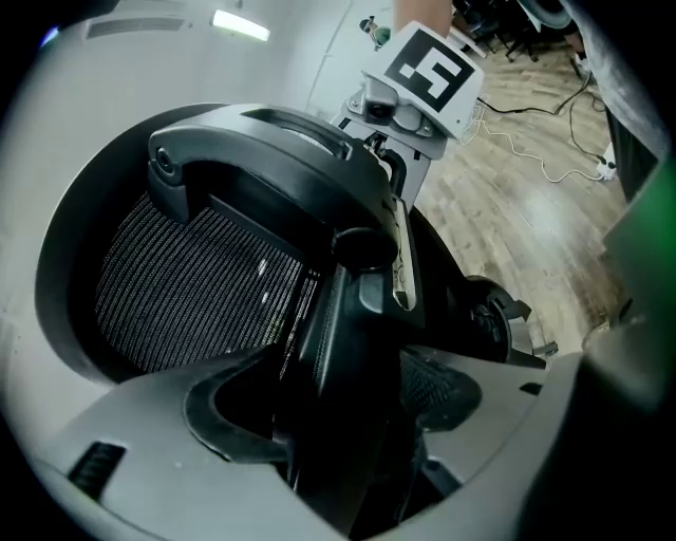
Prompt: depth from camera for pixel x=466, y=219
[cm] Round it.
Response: 135 cm

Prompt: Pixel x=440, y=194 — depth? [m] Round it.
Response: 1.80 m

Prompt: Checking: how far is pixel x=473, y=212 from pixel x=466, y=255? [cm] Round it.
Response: 46 cm

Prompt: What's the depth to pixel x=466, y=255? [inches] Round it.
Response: 50 in

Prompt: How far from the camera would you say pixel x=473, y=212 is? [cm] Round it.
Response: 127 cm

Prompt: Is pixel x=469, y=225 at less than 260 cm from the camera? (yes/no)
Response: yes

